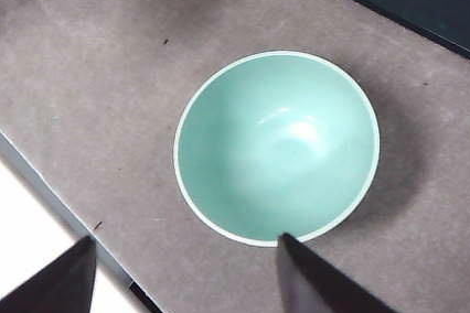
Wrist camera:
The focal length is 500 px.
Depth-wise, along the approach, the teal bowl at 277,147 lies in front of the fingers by 0.209 m.
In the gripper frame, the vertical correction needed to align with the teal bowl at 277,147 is 0.061 m down.
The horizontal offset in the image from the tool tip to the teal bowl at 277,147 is 0.063 m to the right.
